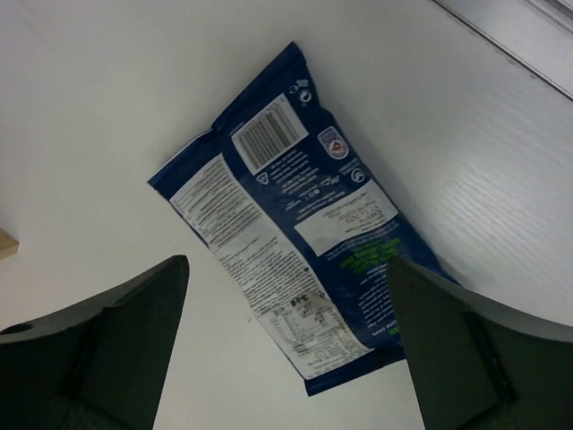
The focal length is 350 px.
Which sits further from the lens, the surface at (316,101) or the surface at (301,273)? Answer: The surface at (301,273)
Distance of the face-down green-print bag located at (295,223) from the lens? Roughly is fine. Answer: Approx. 0.22 meters
The surface at (280,273) is further than the surface at (334,157) by how much? Roughly is fine. Answer: Approx. 0.03 meters
How far back from the lens is the surface at (113,204)? Roughly is fine. Answer: Approx. 0.28 meters
How far is the face-down green-print bag located at (295,223) away from the surface at (316,101)? Roughly is fine. Answer: Approx. 0.07 meters
Depth to the surface at (482,176), please. Roughly is fine. Answer: Approx. 0.20 meters
I need the actual distance from the surface at (395,356) to the surface at (113,204), not the on-screen one. Roughly is fine. Answer: Approx. 0.24 meters
